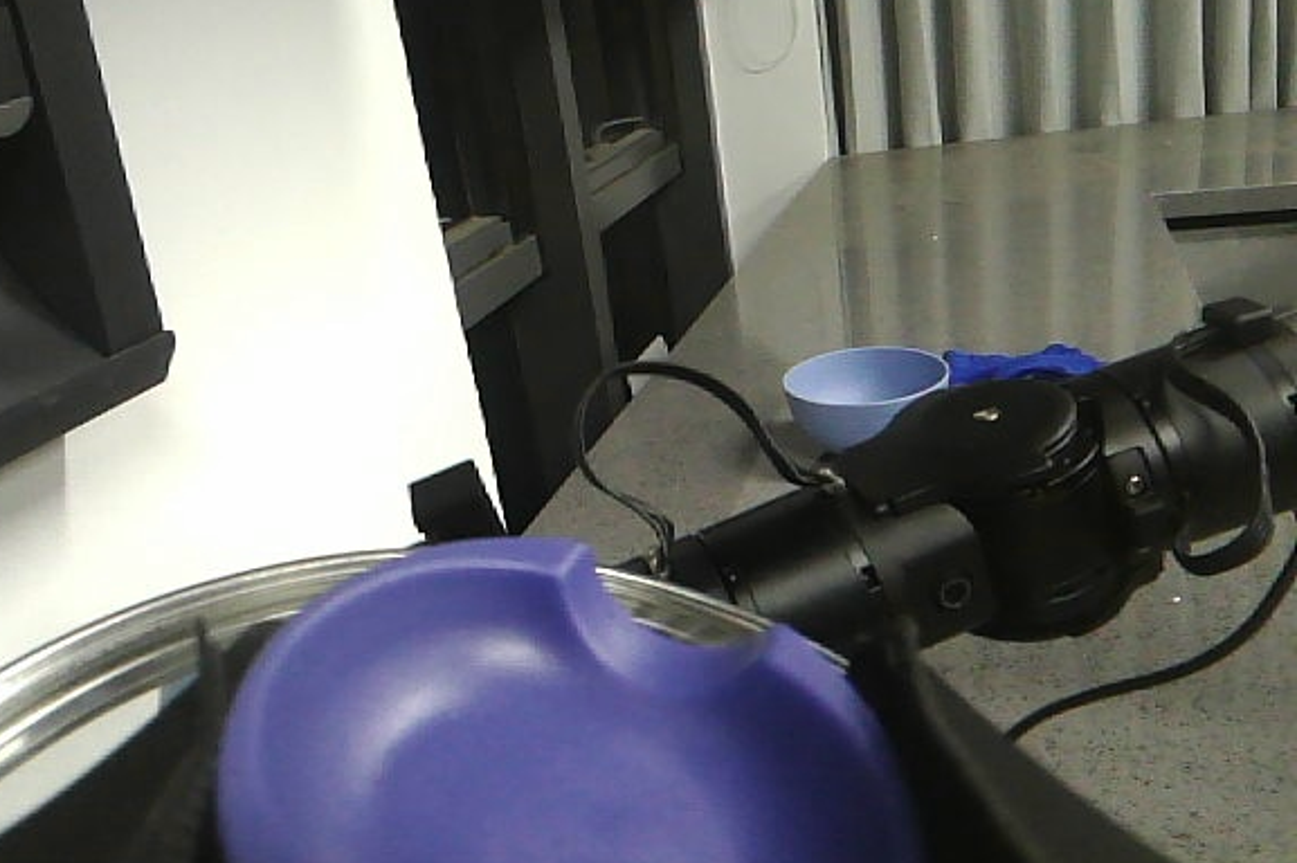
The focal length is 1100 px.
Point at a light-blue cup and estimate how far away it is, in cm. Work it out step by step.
Location: (880, 376)
Edges: (794, 418), (938, 356)
Size in the image = sqrt((938 - 794)^2 + (418 - 356)^2) = 157 px
Actual size: about 14.8 cm
Depth = focal length * actual size / size in the image = 1100 * 14.8 / 157 = 103.7 cm
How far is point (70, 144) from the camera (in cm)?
44.5
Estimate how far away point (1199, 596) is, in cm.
73.4
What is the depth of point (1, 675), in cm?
16.3
